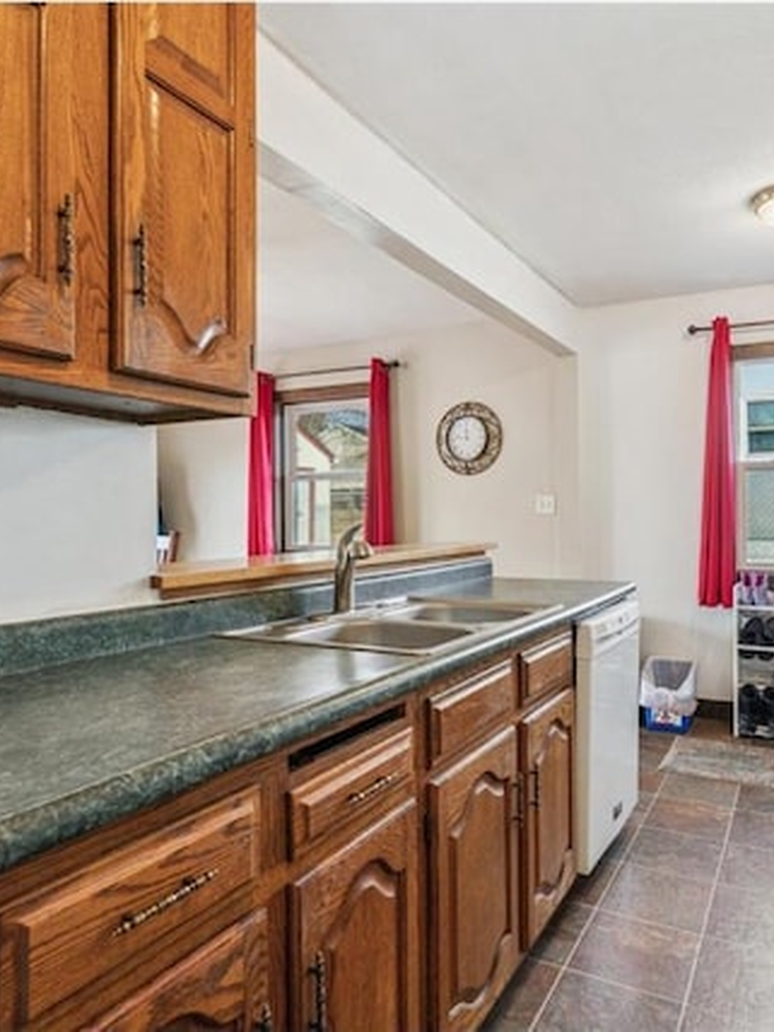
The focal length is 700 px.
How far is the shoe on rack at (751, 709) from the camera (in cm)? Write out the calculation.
Opposite edges: (750, 683), (750, 735)
Physical size ≈ 28.7 cm
Apparent size = 735 - 683 = 52 px
Depth = focal length × physical size / apparent size = 700 × 28.7 / 52 = 386.3 cm
